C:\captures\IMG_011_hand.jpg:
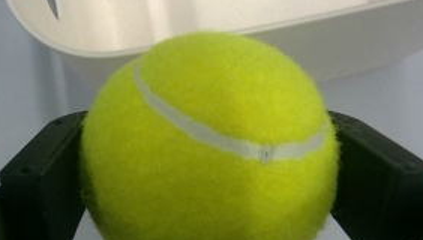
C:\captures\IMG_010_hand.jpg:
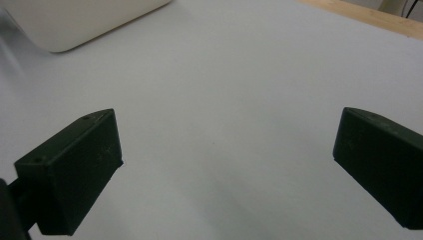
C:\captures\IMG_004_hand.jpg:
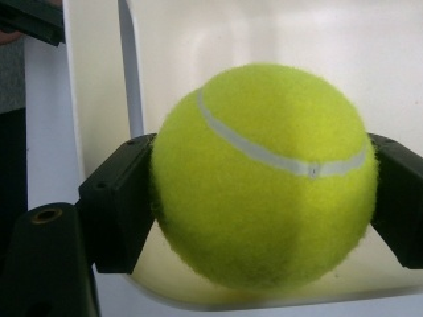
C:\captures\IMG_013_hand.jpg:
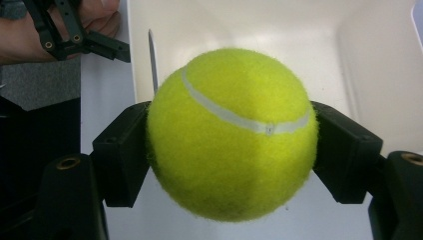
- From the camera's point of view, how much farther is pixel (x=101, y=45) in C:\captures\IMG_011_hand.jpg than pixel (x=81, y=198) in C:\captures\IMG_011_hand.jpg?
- roughly 17.3 centimetres
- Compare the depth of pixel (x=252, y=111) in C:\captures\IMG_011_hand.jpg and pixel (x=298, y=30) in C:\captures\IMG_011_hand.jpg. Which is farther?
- pixel (x=298, y=30) in C:\captures\IMG_011_hand.jpg
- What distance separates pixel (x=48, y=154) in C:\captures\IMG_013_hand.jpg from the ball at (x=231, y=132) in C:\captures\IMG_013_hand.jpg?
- roughly 43.3 centimetres
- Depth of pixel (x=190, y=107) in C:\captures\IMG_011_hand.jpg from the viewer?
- roughly 7.0 centimetres
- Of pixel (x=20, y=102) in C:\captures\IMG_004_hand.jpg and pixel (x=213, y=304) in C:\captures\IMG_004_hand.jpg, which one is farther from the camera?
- pixel (x=20, y=102) in C:\captures\IMG_004_hand.jpg
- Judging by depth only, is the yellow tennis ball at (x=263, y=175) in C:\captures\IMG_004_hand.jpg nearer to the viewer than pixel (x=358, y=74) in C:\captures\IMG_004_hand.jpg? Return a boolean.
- true
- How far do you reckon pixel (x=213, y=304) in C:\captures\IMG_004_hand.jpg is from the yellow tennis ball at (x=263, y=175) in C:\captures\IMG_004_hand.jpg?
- roughly 3.6 centimetres
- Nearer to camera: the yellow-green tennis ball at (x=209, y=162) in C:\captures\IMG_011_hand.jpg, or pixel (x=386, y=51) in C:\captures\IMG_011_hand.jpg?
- the yellow-green tennis ball at (x=209, y=162) in C:\captures\IMG_011_hand.jpg
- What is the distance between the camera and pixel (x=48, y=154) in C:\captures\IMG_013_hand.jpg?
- roughly 38.0 centimetres
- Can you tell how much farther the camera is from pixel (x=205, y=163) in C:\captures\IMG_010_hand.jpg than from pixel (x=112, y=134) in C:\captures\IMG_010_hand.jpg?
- roughly 10.9 centimetres
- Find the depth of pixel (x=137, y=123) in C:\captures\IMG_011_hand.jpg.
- roughly 7.1 centimetres
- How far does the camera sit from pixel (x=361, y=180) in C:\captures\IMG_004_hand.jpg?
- roughly 7.3 centimetres
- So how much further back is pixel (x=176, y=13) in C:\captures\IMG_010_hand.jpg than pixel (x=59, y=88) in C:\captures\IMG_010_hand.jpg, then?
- roughly 10.6 centimetres
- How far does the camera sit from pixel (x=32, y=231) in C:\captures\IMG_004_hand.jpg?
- roughly 6.6 centimetres
